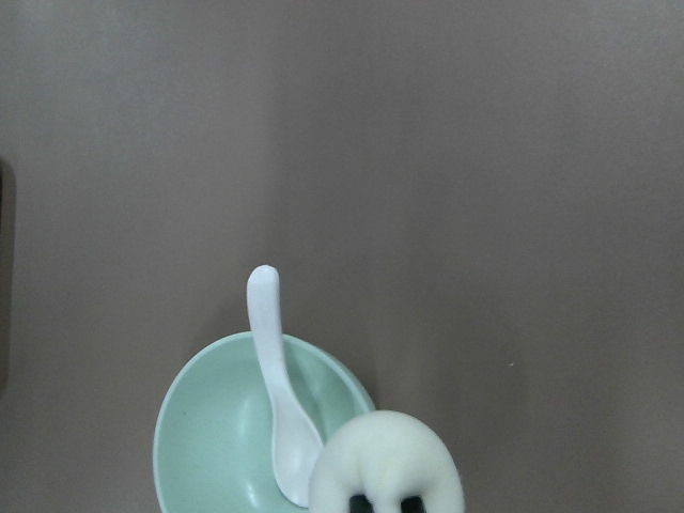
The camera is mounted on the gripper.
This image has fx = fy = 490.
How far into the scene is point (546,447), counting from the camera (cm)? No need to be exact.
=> 26 cm
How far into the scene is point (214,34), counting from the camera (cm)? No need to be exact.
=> 36 cm
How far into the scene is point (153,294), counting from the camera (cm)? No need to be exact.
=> 36 cm
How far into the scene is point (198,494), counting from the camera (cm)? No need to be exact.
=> 28 cm
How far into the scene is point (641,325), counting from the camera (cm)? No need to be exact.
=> 25 cm
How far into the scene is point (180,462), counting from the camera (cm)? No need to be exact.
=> 28 cm
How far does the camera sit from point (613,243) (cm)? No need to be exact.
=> 26 cm
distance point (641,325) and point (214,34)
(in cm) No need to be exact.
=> 34 cm
